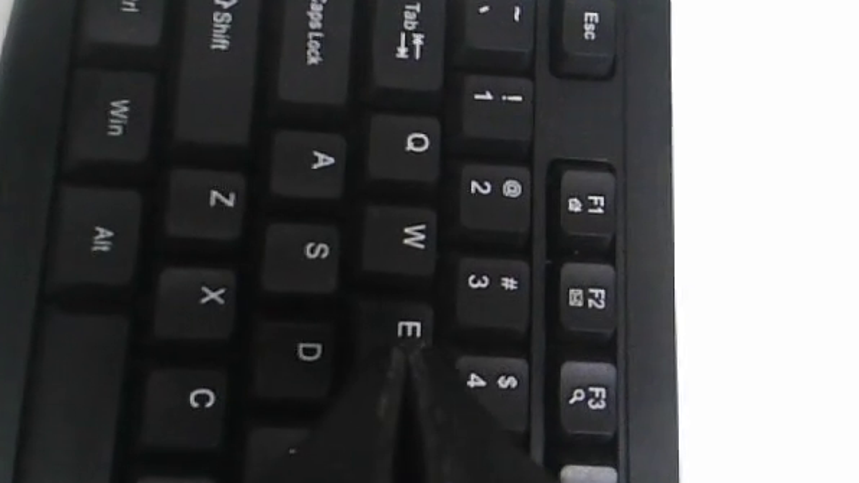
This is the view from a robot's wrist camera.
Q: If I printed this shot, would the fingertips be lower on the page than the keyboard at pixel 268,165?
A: Yes.
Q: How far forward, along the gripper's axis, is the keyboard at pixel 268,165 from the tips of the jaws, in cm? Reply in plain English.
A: Looks like 3.6 centimetres.
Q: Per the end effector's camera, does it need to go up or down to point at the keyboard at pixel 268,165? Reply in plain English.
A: Up from the camera's view.
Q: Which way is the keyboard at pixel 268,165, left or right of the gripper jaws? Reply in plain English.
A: It's left for the keyboard at pixel 268,165.
